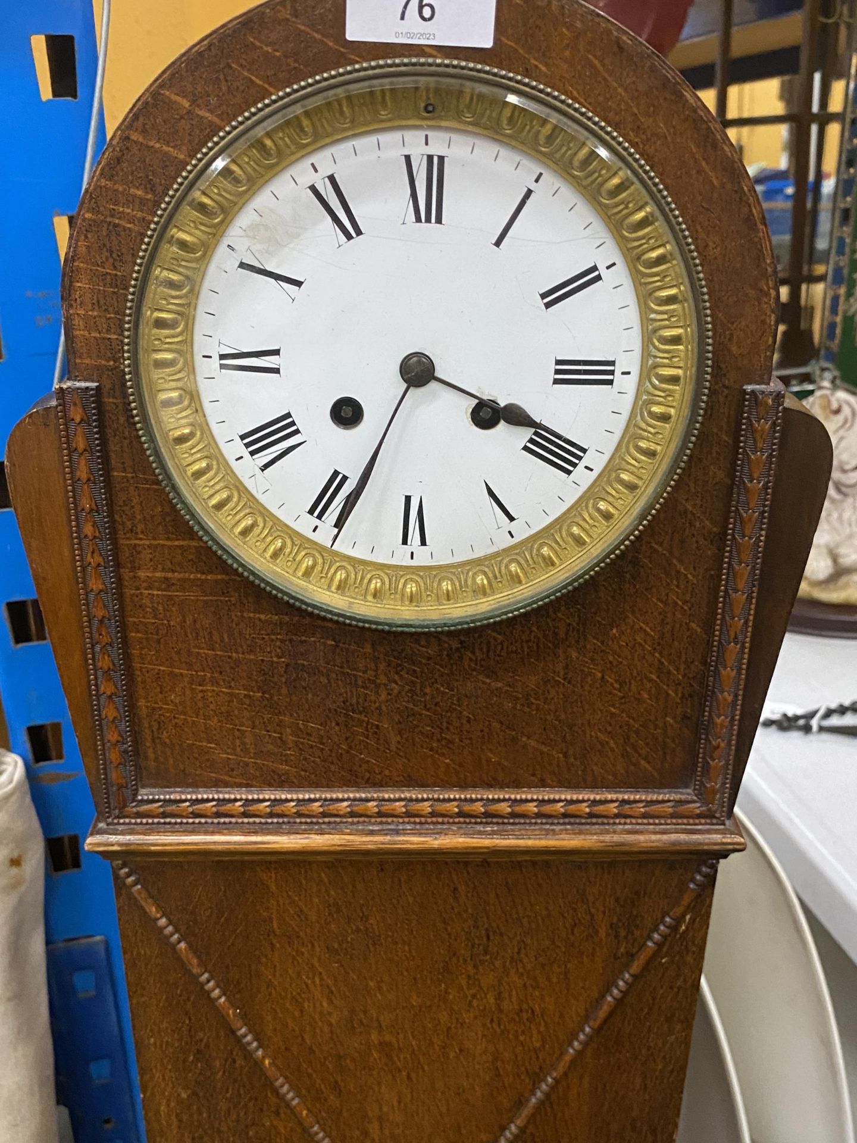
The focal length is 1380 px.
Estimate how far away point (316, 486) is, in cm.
48.9
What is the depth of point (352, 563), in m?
0.498
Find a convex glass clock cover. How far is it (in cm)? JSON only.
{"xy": [418, 343], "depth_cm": 47.5}
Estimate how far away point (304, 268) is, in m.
0.465
